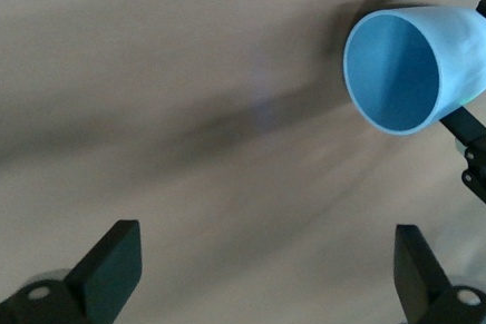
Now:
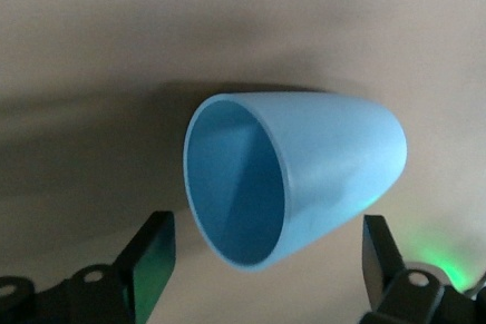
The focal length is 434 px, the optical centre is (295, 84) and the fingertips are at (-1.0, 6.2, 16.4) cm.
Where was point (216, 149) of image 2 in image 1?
[372, 51]
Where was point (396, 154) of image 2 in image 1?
out of view
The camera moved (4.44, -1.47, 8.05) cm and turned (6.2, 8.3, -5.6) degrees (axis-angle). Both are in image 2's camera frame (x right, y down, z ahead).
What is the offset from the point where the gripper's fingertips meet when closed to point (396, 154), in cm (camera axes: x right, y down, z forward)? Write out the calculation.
In image 1: out of view, so can't triangulate
Depth ≈ 22.3 cm
Right of the camera = (x - centre x) * depth / focal length = (396 - 295) * 22.3 / 434 = 5.2 cm
Down from the camera = (y - centre y) * depth / focal length = (154 - 84) * 22.3 / 434 = 3.6 cm
From the fingertips = (right, down, depth) - fingertips = (5.2, 3.6, 22.3) - (-1.0, 6.2, 16.4) = (6.2, -2.6, 5.9) cm
Would the fingertips close on that exact spot? no
